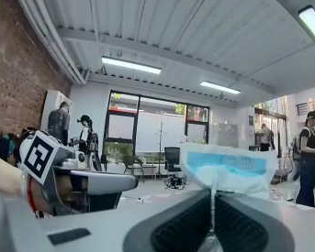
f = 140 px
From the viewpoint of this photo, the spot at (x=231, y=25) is 164.2 centimeters away.
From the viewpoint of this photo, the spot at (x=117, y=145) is 464.9 centimeters away.
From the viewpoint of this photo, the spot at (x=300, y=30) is 97.2 centimeters away.
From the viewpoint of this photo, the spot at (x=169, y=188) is 333.7 centimeters away.
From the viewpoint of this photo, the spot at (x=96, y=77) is 431.9 centimeters away.
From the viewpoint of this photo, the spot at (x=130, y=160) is 424.7 centimeters away.
